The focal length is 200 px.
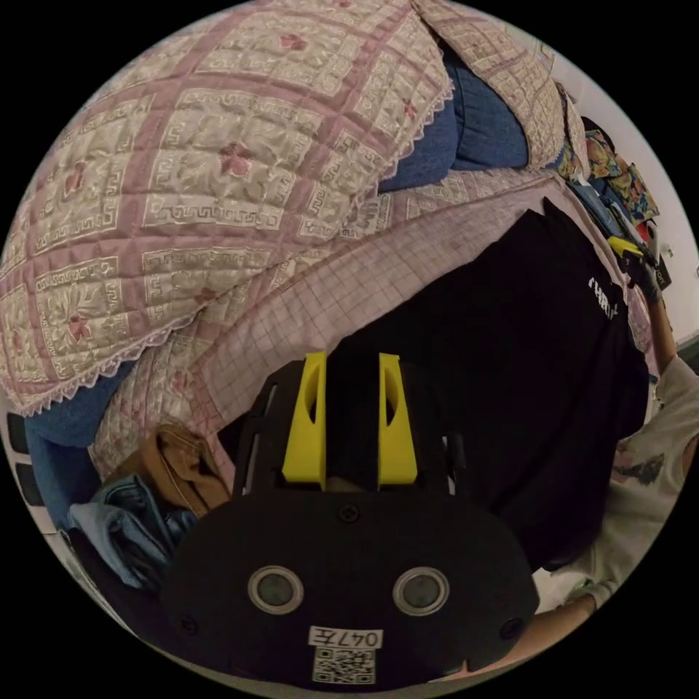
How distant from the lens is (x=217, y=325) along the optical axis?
0.315m

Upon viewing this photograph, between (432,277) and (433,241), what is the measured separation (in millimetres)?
95

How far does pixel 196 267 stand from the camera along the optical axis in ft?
0.724

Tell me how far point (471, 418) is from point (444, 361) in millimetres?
96

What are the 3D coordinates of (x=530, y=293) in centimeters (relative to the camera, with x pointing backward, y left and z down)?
(-31.0, -36.4, -12.5)

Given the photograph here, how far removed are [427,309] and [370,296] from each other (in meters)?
0.093

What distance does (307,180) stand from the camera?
0.218 metres

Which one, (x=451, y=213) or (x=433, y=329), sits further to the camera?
(x=451, y=213)

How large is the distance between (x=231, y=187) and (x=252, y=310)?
0.646 ft

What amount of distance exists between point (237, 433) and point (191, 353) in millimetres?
172

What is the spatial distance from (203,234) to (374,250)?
28.0 centimetres

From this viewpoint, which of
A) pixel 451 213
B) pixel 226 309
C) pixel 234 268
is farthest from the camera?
pixel 451 213

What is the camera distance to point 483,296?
1.009 ft

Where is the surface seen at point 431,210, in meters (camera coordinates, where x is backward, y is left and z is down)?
(-0.386, -0.186, -0.336)

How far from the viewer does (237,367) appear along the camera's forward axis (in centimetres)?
29.5

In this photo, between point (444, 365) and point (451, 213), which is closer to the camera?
point (444, 365)

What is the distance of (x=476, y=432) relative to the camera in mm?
262

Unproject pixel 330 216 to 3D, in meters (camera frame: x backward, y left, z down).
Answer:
(-0.290, 0.034, -0.225)

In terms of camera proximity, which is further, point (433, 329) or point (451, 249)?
point (451, 249)

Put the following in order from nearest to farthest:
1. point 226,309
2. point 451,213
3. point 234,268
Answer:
point 234,268 → point 226,309 → point 451,213

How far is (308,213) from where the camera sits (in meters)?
0.264

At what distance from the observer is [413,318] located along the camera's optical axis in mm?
302

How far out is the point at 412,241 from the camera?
0.353m
